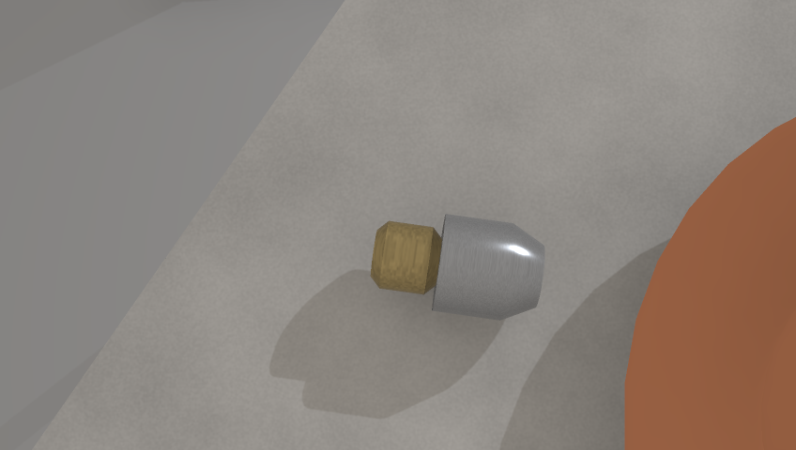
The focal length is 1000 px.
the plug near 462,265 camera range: 20.4 centimeters
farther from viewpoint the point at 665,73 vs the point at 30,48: The point at 30,48
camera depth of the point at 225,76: 53.3 centimeters
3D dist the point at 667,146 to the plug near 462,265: 6.2 centimeters
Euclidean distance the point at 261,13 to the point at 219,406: 35.8 centimeters
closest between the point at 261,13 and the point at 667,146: The point at 667,146
